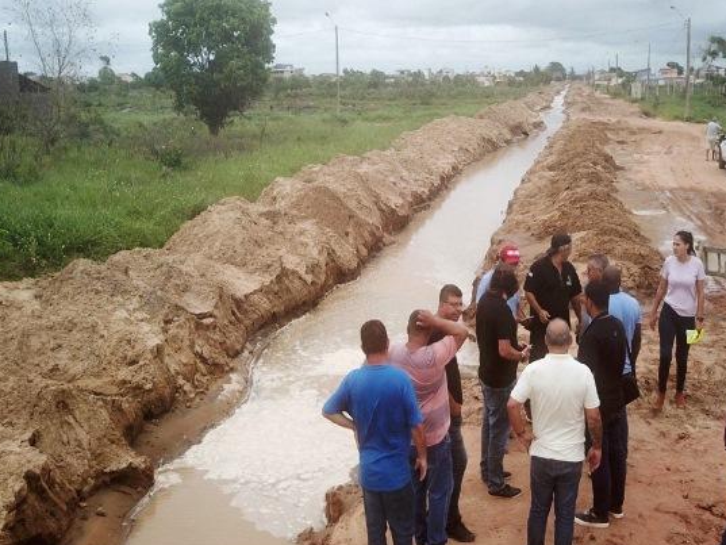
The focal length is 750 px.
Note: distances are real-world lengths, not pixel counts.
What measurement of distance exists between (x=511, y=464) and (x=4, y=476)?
4.40 meters

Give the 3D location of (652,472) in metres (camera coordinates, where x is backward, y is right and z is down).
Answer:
(-6.62, 2.61, 1.81)

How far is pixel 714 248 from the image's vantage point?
31.6 feet

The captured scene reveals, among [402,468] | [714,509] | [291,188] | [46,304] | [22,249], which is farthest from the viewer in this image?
[291,188]

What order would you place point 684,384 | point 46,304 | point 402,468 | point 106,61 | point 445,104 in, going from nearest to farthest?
point 402,468, point 684,384, point 46,304, point 106,61, point 445,104

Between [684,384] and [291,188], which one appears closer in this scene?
[684,384]

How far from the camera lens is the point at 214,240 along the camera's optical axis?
44.5 ft

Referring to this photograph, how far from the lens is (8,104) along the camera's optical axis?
22974 millimetres

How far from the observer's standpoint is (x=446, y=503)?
5.35m

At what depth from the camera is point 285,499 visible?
795 cm

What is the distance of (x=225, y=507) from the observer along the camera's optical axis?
785 centimetres

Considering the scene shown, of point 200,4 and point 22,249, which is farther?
point 200,4

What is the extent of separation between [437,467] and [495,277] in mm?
1580

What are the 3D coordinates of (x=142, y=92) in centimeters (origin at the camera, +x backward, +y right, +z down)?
(-6314, -1820, -1492)

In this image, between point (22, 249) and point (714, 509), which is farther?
point (22, 249)

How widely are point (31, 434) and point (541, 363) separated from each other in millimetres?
4962

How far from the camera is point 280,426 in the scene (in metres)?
9.44

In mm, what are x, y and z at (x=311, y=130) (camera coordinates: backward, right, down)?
(-34418, -2332, -6508)

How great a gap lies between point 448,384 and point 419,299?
336 inches

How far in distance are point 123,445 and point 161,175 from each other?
13277mm

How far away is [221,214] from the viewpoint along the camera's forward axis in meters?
14.6

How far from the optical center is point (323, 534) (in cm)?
698

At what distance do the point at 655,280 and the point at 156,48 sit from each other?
21.9 metres
